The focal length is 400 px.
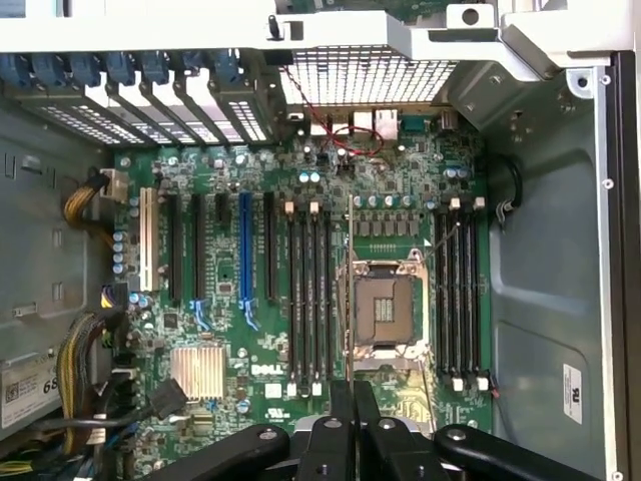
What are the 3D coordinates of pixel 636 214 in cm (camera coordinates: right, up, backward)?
(14.9, 1.4, -18.4)

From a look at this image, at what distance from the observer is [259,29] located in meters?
0.19

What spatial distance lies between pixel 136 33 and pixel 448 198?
251 millimetres

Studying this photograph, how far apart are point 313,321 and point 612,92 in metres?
0.25

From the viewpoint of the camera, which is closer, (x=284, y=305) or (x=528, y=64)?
(x=528, y=64)

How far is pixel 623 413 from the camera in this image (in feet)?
0.60

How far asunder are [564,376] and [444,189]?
16.9cm

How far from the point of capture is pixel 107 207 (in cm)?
33.6

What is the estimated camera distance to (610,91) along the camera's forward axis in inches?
7.38

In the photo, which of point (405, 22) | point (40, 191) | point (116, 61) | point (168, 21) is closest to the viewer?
point (168, 21)

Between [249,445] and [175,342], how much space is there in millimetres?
275

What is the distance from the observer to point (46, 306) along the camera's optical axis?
10.51 inches

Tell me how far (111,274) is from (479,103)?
1.052 feet

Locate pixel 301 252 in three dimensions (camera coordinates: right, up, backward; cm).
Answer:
(-1.5, -0.6, -33.7)

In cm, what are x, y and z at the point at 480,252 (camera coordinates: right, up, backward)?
(13.7, -0.6, -33.6)

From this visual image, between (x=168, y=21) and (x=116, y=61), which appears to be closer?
(x=168, y=21)

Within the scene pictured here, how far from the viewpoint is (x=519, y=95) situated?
224mm

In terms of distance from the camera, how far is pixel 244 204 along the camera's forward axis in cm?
33.2

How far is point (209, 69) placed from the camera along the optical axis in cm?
22.9

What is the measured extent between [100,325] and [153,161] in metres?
0.15

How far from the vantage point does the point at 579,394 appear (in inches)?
8.66

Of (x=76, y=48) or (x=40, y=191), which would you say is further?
(x=40, y=191)

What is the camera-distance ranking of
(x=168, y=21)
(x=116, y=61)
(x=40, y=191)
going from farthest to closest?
1. (x=40, y=191)
2. (x=116, y=61)
3. (x=168, y=21)
